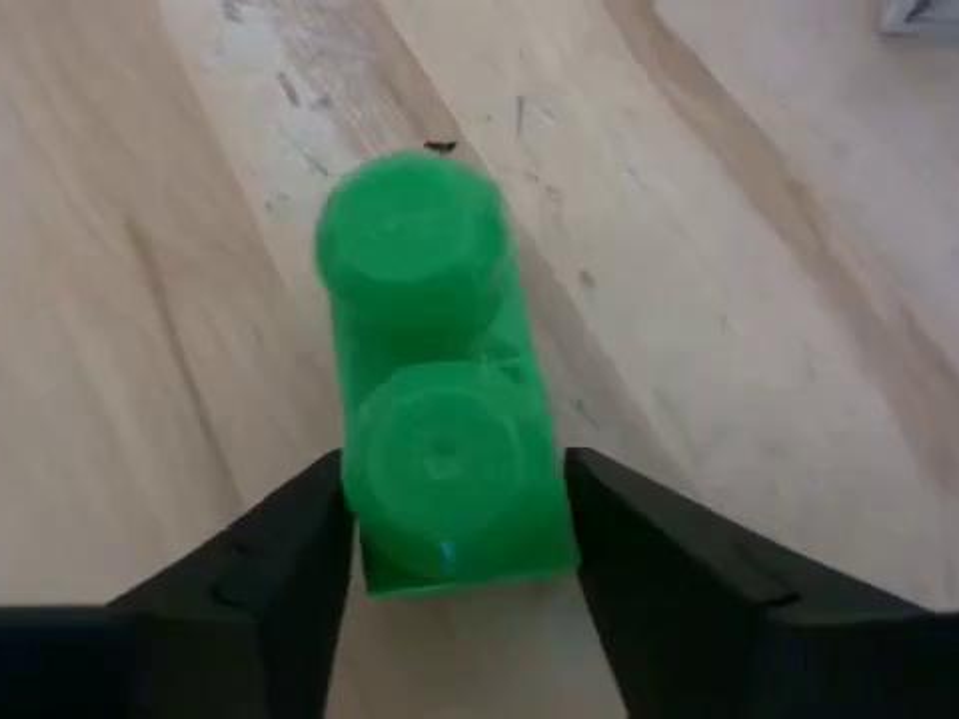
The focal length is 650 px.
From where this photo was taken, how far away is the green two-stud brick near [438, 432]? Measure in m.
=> Roughly 0.081 m from the viewpoint.
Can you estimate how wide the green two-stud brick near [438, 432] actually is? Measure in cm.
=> Around 2.9 cm across.
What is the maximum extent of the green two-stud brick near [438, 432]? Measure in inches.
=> 2.3 in, roughly.
